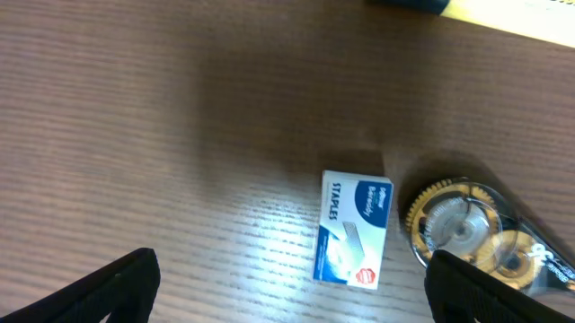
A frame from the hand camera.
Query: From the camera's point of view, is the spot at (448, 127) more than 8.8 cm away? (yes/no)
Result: yes
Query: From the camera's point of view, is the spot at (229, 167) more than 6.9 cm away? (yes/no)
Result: yes
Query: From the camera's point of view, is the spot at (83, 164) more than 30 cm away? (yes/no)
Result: no
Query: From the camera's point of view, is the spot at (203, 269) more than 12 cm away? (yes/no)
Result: yes
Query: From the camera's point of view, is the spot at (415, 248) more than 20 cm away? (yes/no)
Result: no
